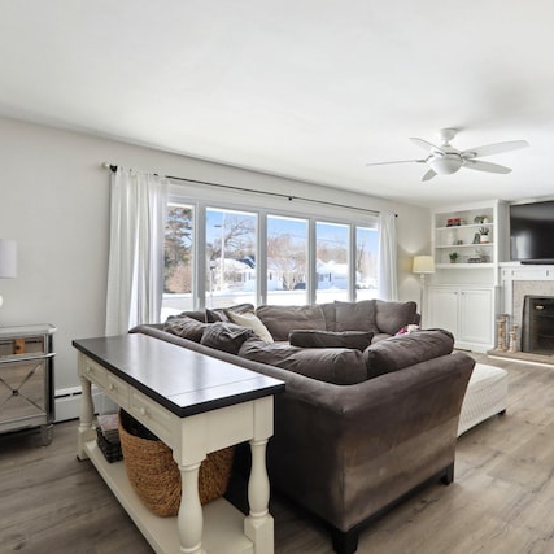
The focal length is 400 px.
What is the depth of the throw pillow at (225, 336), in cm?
236.1
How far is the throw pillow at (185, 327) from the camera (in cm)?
284.9
